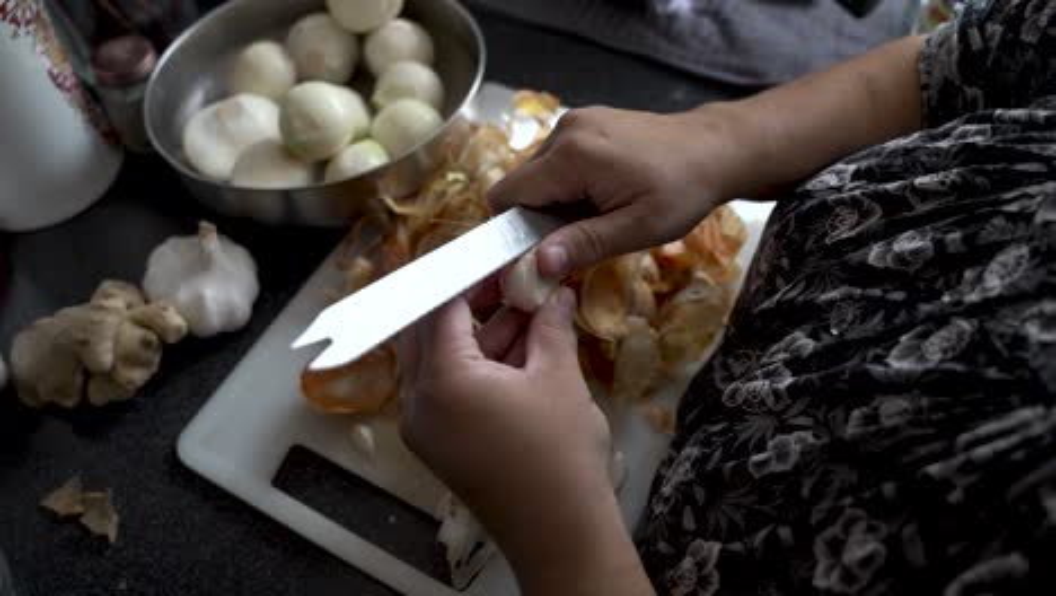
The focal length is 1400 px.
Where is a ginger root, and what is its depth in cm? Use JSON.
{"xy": [93, 348], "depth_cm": 73.8}
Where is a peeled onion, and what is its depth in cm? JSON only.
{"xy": [229, 132], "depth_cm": 83.1}
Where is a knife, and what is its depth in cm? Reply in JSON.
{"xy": [423, 285], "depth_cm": 60.6}
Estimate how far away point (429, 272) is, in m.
0.612
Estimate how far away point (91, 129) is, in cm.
83.5
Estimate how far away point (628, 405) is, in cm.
75.8
